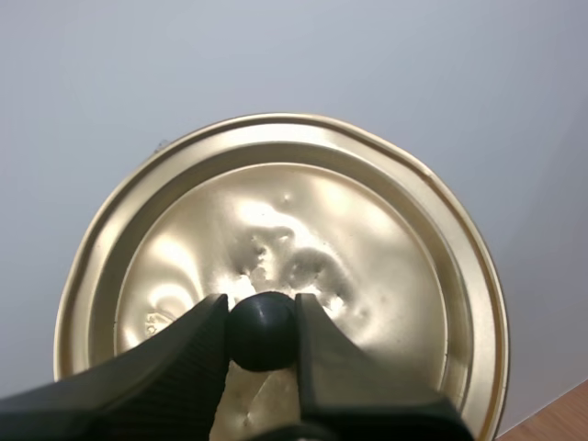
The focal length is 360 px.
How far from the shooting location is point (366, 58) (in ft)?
1.10

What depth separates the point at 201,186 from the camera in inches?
6.05

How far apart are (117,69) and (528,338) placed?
0.59 metres

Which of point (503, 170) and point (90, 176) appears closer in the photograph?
point (90, 176)

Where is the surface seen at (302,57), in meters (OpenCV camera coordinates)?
(0.002, -0.147, 0.325)

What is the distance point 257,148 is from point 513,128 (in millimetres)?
354

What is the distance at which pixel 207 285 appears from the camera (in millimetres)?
146

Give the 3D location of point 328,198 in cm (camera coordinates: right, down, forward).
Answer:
(1.2, -0.8, 15.0)

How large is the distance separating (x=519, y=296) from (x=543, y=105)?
242mm

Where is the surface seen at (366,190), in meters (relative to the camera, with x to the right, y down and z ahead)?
(0.027, -0.012, 0.149)

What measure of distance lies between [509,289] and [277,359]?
445 mm

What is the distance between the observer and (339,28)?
0.33m

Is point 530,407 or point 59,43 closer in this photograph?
point 59,43

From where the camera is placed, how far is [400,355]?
139mm

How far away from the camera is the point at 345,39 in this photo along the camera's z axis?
1.078 feet

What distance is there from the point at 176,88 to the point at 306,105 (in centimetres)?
11.7

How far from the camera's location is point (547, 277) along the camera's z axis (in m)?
0.47

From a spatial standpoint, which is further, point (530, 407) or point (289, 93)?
point (530, 407)

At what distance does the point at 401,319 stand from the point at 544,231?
0.40 m

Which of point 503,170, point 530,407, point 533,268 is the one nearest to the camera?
point 503,170

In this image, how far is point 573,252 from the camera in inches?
18.24

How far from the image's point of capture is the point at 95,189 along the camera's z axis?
32.0 cm

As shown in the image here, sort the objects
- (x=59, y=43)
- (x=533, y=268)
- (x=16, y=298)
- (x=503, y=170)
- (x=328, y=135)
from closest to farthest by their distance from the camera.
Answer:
1. (x=328, y=135)
2. (x=59, y=43)
3. (x=16, y=298)
4. (x=503, y=170)
5. (x=533, y=268)
